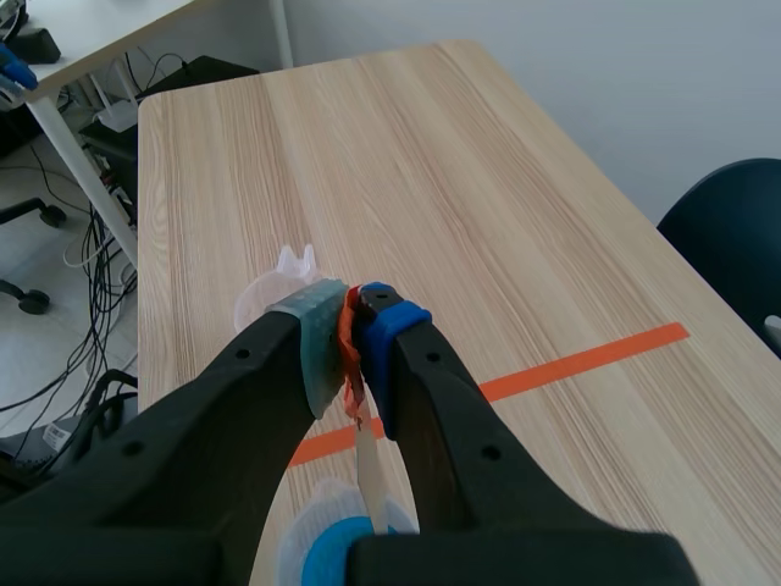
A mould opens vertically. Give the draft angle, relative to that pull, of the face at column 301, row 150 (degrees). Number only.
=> 90
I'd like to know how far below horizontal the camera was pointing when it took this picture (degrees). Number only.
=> 53
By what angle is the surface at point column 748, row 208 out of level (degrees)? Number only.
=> 68
